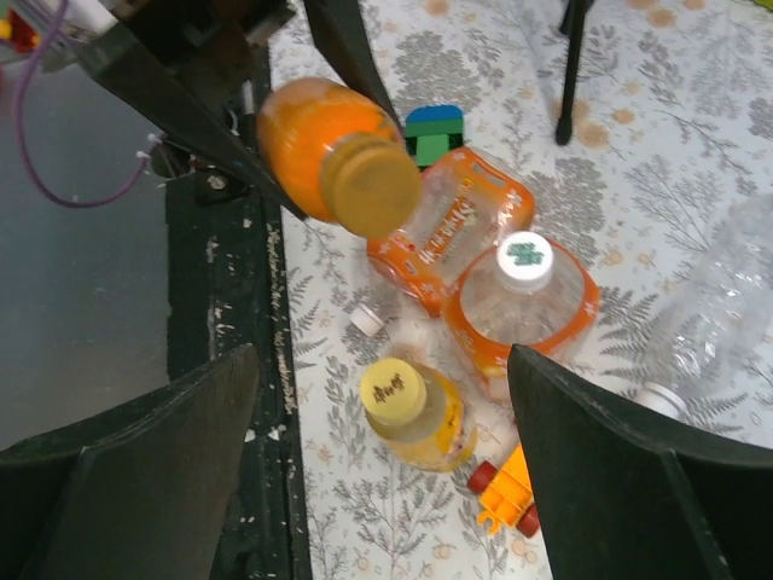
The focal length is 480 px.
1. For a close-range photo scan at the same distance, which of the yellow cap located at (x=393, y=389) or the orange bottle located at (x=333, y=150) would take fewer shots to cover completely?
the yellow cap
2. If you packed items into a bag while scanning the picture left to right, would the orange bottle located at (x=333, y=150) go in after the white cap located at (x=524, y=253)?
no
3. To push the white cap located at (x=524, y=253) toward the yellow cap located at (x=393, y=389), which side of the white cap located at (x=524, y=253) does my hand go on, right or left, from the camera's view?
right
